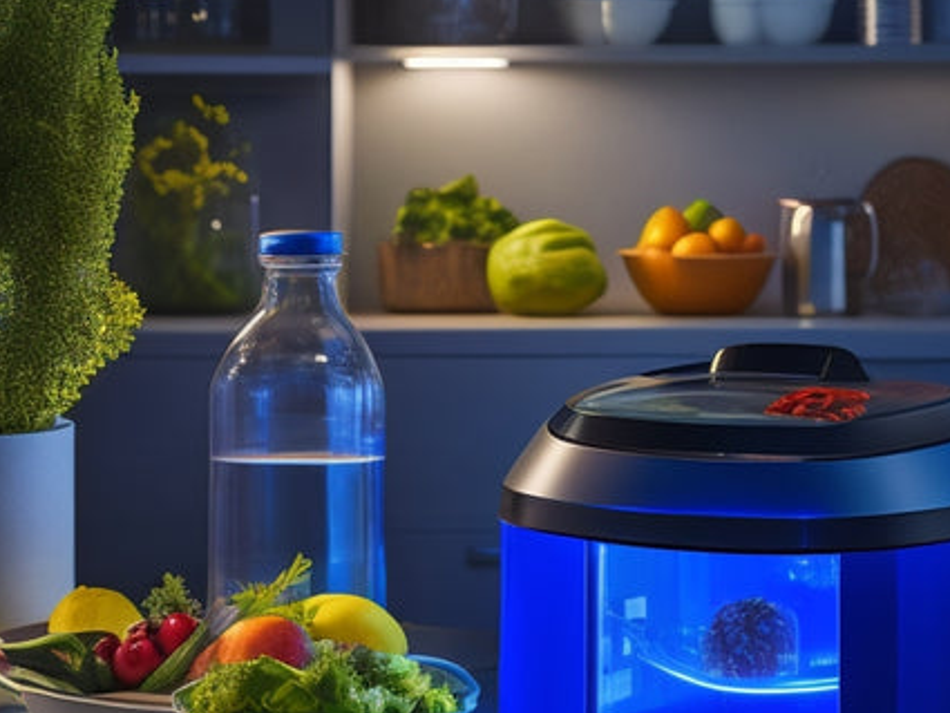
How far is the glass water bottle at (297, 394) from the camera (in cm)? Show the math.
Opposite edges: (304, 232), (304, 596)
Actual span ≈ 31.9 cm
Span in pixels = 596 - 232 = 364 px
Focal length ≈ 2010 px
Depth = focal length × actual span / span in pixels = 2010 × 31.9 / 364 = 176.2 cm
